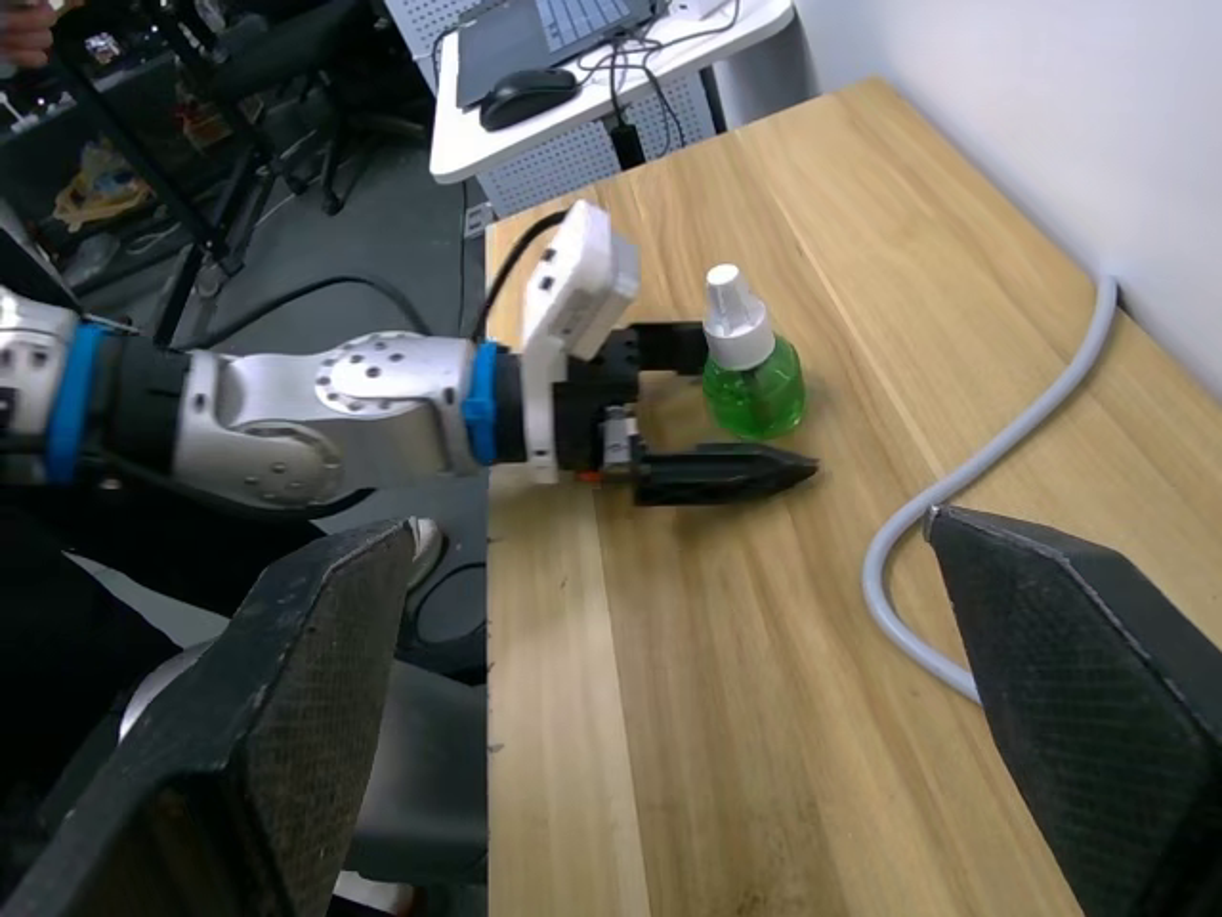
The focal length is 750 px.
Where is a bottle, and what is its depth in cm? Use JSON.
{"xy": [753, 371], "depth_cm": 32.0}
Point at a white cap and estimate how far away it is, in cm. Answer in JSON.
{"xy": [739, 335], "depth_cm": 30.9}
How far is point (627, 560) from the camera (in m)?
0.315
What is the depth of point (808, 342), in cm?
36.5
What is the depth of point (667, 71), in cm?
72.9
